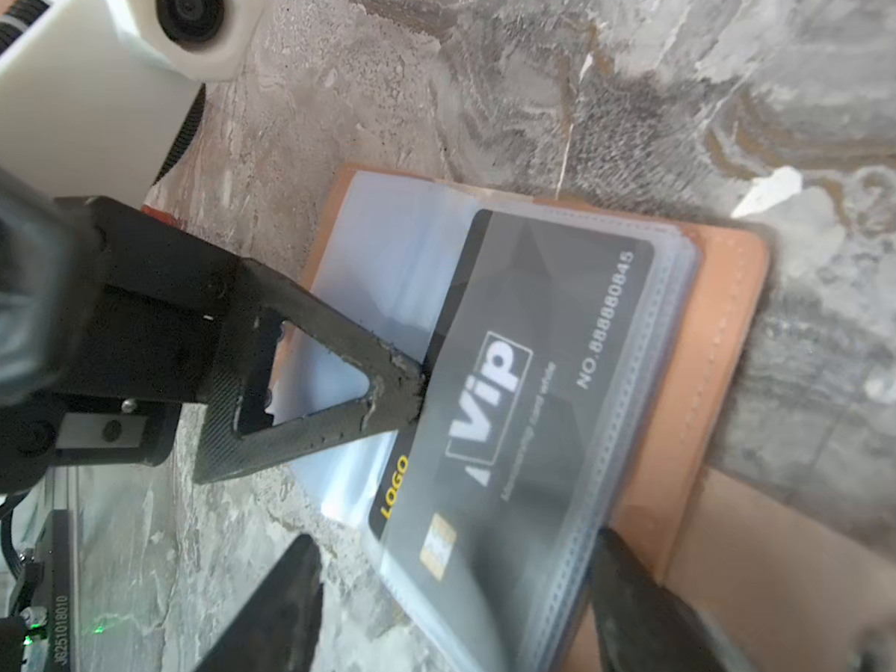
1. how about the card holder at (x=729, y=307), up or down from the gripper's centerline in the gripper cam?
Up.
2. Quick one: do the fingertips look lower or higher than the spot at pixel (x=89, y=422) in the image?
Lower.
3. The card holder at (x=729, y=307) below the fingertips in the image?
No.
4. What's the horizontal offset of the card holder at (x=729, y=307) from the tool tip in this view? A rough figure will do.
Right: 5 centimetres.
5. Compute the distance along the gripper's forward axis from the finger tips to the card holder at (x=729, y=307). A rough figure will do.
Around 2 centimetres.
